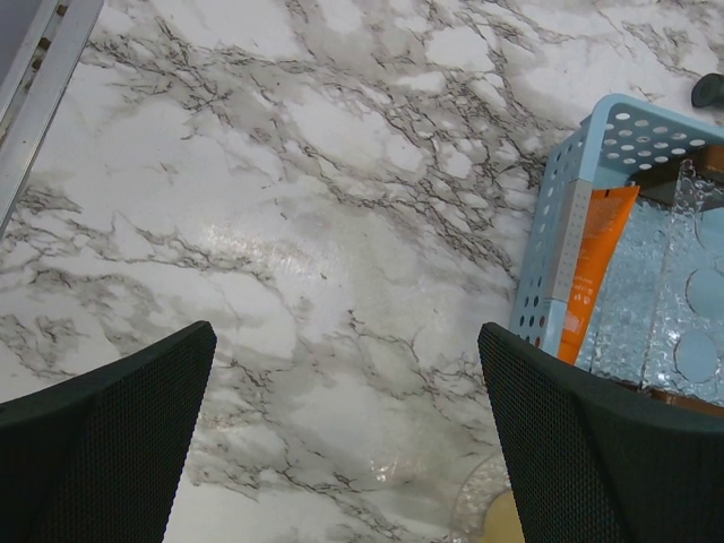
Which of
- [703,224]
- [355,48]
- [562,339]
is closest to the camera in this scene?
[562,339]

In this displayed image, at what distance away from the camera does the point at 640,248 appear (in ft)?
1.23

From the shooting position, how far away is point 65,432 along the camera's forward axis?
0.08 metres

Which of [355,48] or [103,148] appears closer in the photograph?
[103,148]

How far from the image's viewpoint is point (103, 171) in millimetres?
316

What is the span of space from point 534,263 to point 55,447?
0.31 m

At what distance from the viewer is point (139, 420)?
0.337 feet

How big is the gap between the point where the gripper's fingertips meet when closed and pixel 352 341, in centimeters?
18.6

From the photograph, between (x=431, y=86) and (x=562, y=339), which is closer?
(x=562, y=339)

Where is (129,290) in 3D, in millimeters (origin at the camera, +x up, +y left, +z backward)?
(-9, 168, -313)

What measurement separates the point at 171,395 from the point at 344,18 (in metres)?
0.34

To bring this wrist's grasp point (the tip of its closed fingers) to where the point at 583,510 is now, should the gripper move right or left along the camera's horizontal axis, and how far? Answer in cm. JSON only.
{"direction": "right", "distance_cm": 4.6}

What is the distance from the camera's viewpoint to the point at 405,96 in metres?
0.35

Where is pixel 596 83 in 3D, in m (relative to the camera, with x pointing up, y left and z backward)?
(0.168, -0.201, -0.381)

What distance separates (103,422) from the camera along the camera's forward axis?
0.09m

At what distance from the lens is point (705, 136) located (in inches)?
11.94

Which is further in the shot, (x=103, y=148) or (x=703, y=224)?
(x=703, y=224)

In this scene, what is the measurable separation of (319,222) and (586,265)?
19.4 centimetres

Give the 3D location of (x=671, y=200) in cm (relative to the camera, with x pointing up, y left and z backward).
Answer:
(6.5, -25.9, -37.2)

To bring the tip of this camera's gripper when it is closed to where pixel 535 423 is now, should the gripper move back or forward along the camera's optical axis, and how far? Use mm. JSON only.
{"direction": "back", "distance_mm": 48}

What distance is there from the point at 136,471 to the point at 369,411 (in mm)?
243

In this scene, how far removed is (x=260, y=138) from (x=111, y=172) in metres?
0.11

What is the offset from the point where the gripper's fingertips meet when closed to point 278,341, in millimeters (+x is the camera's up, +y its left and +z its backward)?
(-28, 57, -176)

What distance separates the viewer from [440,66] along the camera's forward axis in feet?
1.18

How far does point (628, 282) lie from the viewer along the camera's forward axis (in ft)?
1.21

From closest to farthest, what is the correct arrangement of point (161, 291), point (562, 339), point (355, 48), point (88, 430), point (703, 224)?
point (88, 430) < point (562, 339) < point (161, 291) < point (355, 48) < point (703, 224)

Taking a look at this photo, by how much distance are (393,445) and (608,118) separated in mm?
282
